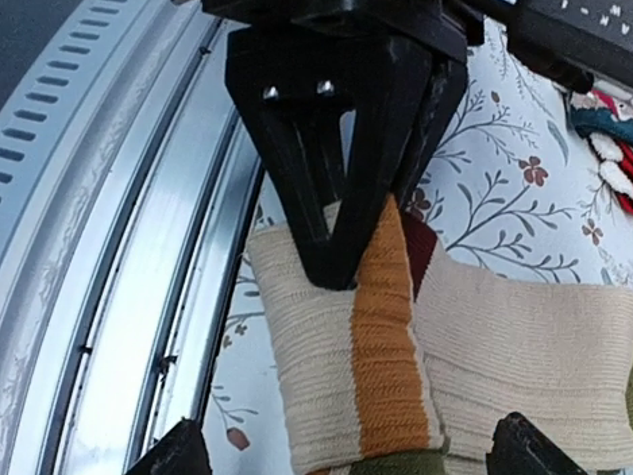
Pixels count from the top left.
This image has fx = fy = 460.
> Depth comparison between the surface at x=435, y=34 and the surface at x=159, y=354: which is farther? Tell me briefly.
I'd go with the surface at x=159, y=354.
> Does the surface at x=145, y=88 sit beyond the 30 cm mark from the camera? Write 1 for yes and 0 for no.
0
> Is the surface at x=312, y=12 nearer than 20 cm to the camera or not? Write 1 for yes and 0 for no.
1
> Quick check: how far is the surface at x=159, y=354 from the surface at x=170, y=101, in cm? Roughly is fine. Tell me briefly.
Around 11 cm.
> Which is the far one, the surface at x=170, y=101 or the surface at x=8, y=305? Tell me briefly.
The surface at x=170, y=101, by depth.
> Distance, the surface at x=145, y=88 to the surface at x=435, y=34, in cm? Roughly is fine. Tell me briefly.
They're about 14 cm apart.
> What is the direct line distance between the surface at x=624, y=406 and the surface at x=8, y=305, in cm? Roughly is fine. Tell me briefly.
About 24 cm.
